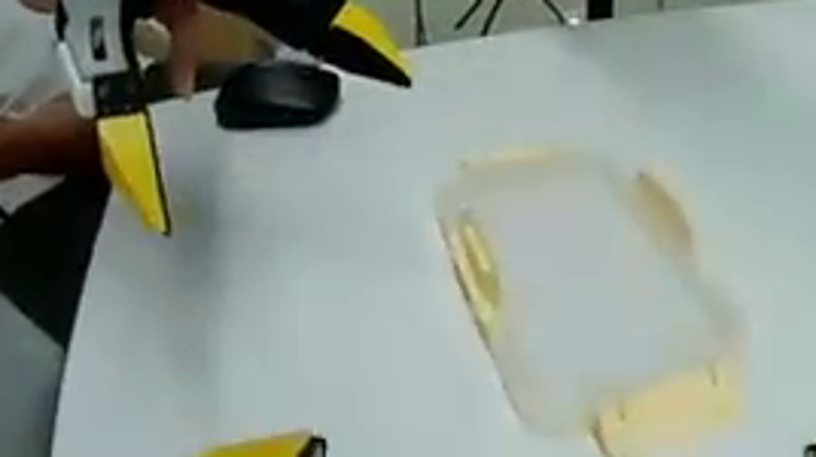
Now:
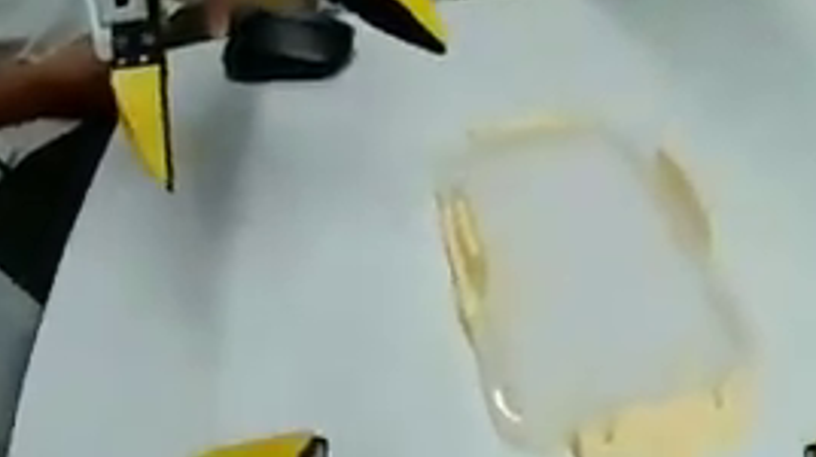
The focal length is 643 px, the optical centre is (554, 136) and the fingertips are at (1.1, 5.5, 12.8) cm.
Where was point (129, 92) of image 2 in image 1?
[119, 142]
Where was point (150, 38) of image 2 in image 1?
[133, 88]
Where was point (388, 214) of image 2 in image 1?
[388, 243]
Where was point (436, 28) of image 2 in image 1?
[405, 67]
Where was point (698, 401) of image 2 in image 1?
[697, 380]
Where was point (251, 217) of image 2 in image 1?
[254, 256]
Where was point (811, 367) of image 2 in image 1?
[793, 350]
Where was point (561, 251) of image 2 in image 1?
[560, 264]
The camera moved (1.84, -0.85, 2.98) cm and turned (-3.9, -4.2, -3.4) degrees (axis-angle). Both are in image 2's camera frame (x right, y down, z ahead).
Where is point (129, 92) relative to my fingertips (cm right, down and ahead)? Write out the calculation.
Match in image 1: (119, 142)
Lens distortion: too large to triangulate
Estimated depth ~ 20.3 cm
Right of the camera ~ -16.0 cm
Down from the camera ~ -1.6 cm
Offset = (right, down, depth) - fingertips = (-16.0, -1.6, 20.3) - (1.1, 5.5, 12.8) = (-17.1, -7.1, 7.5) cm
Between the fingers? no
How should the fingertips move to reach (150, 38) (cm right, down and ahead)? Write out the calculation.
Match in image 1: (133, 88)
Lens distortion: too large to triangulate
Estimated depth ~ 21.3 cm
Right of the camera ~ -15.8 cm
Down from the camera ~ -3.8 cm
Offset = (right, down, depth) - fingertips = (-15.8, -3.8, 21.3) - (1.1, 5.5, 12.8) = (-16.9, -9.3, 8.5) cm
Between the fingers? no
